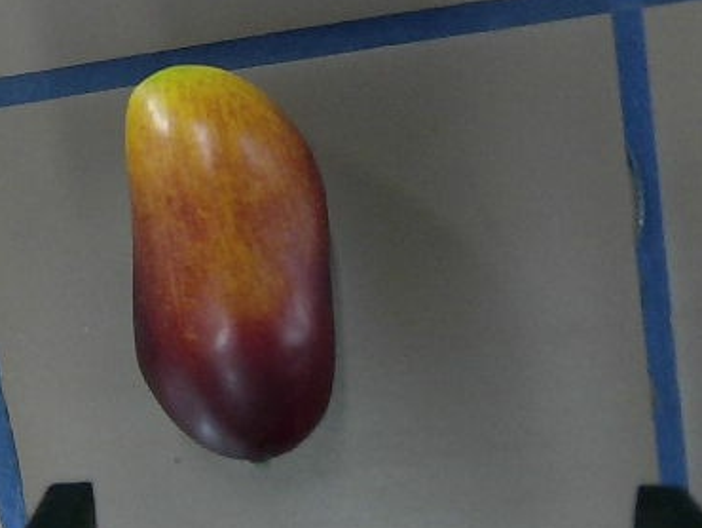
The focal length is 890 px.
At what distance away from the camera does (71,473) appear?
336 millimetres

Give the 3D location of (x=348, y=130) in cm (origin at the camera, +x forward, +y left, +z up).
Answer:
(30.9, 0.1, 4.7)

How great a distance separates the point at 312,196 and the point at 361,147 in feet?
0.15

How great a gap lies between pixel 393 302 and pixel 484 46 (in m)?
0.10

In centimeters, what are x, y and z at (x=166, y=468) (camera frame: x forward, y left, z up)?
(33.8, 7.1, -7.8)

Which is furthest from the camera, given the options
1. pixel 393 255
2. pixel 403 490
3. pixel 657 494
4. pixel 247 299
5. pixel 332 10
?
pixel 403 490

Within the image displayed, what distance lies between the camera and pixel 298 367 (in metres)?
0.27

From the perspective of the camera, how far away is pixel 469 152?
1.025 ft

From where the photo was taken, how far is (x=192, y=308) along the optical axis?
0.26 meters

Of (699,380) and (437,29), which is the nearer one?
(437,29)

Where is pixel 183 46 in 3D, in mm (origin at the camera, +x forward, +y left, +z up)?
(300, 58, 75)

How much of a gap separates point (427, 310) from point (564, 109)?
8.5 centimetres

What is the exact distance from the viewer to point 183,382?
0.865 ft

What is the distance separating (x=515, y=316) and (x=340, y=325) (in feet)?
0.21

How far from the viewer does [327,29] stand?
30.1cm

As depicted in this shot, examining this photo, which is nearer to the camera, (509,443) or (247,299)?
(247,299)

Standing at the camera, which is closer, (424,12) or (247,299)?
(247,299)

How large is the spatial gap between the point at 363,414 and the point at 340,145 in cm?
10.1

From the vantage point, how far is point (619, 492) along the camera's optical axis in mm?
344

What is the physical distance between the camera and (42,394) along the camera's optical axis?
0.33m

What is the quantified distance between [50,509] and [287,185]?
15.1 cm

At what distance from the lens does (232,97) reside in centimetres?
26.1

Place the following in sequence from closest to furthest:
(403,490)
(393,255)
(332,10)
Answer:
(332,10)
(393,255)
(403,490)
